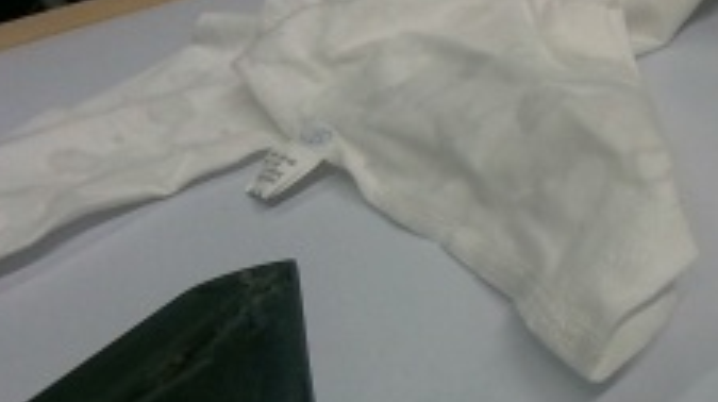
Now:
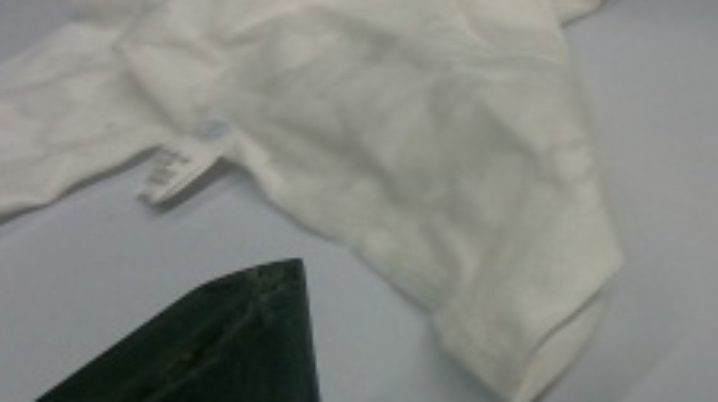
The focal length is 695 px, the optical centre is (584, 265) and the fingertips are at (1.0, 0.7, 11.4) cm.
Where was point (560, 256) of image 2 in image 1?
[639, 247]
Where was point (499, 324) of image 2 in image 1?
[580, 306]
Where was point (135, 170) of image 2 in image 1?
[247, 169]
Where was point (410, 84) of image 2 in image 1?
[500, 96]
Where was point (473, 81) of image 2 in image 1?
[560, 93]
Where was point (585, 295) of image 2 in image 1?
[662, 281]
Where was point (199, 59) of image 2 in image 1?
[307, 75]
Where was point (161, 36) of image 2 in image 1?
[274, 55]
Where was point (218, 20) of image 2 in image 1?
[325, 43]
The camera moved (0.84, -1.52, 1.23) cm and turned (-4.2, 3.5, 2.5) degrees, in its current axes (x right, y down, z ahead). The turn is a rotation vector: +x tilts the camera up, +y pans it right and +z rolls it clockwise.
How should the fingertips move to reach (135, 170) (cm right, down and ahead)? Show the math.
Match in image 1: (247, 169)
Lens distortion: small
Without the rotation = (247, 169) rotated by (4.2, -3.5, -2.5) degrees = (183, 129)
Shift in x = 183 − 135 = 48 px
Pixels from centre = 183 − 584 = -401 px
Depth = (focal length × move right − pixels from centre × move ahead) ÷ shift = (695 × 0.84 − (-401) × 1.23) ÷ 48 = (583.8 − (-493.23)) ÷ 48 = 1077.03 ÷ 48 = 22.4 cm
Right of the camera ≈ -14.6 cm
Down from the camera ≈ -3.1 cm
From the fingertips = (right, down, depth) − fingertips = (-14.6, -3.1, 22.4) − (1.0, 0.7, 11.4) = (-15.6, -3.8, 11.0) cm
Between the fingers? no
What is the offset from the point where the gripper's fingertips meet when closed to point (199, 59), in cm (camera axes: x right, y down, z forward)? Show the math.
Match in image 1: (307, 75)
Lens distortion: small
Without the rotation = (307, 75) rotated by (4.2, -3.5, -2.5) degrees = (240, 27)
Shift in x = 240 − 199 = 41 px
Pixels from centre = 240 − 584 = -344 px
Depth = (focal length × move right − pixels from centre × move ahead) ÷ shift = (695 × 0.84 − (-344) × 1.23) ÷ 41 = (583.8 − (-423.12)) ÷ 41 = 1006.92 ÷ 41 = 24.6 cm
Right of the camera ≈ -13.8 cm
Down from the camera ≈ -7.4 cm
From the fingertips = (right, down, depth) − fingertips = (-13.8, -7.4, 24.6) − (1.0, 0.7, 11.4) = (-14.8, -8.1, 13.2) cm
Between the fingers? no
